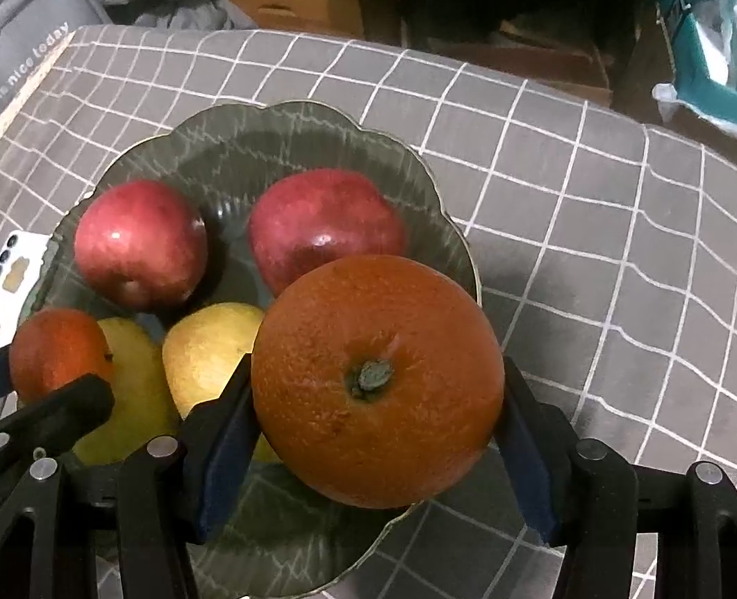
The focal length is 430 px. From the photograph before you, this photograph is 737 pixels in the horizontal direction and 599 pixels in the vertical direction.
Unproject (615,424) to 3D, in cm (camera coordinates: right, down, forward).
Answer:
(10.1, 5.5, 15.2)

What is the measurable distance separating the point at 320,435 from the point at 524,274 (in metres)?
0.142

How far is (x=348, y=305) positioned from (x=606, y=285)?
140mm

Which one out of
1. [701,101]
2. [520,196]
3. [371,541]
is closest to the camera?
[371,541]

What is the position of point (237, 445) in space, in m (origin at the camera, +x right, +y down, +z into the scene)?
(-0.029, 0.033, 0.089)

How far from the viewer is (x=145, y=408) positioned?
16.5 cm

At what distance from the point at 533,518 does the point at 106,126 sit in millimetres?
382

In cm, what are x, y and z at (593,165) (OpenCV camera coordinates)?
(12.0, -6.9, 19.8)

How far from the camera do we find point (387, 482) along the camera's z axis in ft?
0.274

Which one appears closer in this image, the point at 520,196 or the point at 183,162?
the point at 520,196

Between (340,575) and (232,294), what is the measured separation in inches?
6.02

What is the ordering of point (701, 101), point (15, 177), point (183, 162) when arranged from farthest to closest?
point (15, 177)
point (701, 101)
point (183, 162)

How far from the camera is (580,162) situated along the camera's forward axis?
0.658 ft

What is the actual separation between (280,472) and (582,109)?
25.2 centimetres

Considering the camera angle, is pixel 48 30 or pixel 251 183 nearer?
pixel 251 183

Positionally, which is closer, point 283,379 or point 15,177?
point 283,379

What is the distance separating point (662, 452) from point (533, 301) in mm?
95

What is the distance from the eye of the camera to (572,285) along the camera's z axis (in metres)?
0.180

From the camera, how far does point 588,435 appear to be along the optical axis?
15.1 centimetres

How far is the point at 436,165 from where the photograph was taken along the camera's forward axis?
22.2 cm

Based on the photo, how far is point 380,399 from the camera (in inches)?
3.15

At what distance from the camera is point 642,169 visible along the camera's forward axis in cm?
18.7

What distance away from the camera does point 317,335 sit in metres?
0.087
